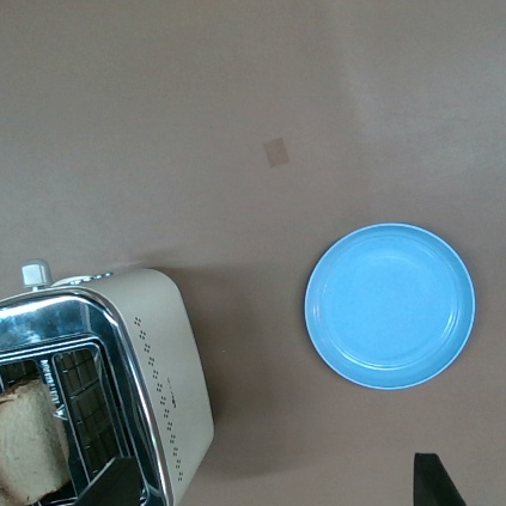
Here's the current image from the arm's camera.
remaining gripper advance to the bread slice at column 19, row 444? Measure in cm. A rough figure will do. Format: JSON
Answer: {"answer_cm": 22}
How far should I advance the hand so its fingertips are level with the plate at column 391, row 294? Measure in cm. A rough figure will do. Format: JSON
Answer: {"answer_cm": 39}
What horizontal-and-vertical displacement aligns the gripper with the plate at column 391, row 294? Measure in cm. A rough figure will do. Format: JSON Use signs: + is right and up.
Answer: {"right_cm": 11, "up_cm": 2}
The bread slice at column 19, row 444 right of the gripper? Format: JSON
Answer: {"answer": false}
